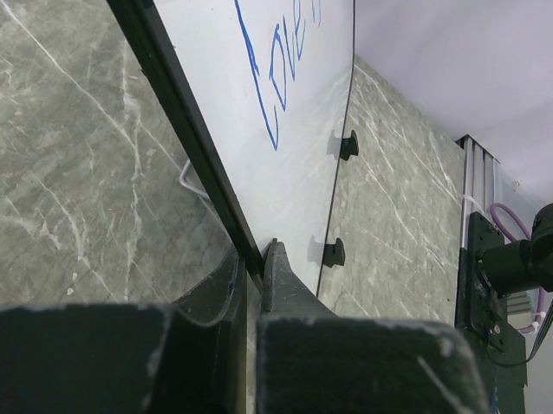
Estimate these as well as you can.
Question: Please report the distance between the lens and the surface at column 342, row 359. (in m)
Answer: 0.032 m

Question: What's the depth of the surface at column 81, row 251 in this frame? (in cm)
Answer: 24.0 cm

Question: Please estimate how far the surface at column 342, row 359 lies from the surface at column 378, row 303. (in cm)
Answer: 35.1 cm

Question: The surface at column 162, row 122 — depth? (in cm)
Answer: 31.9 cm

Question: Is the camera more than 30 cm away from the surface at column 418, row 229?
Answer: Yes

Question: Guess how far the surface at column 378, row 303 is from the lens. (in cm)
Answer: 35.6 cm

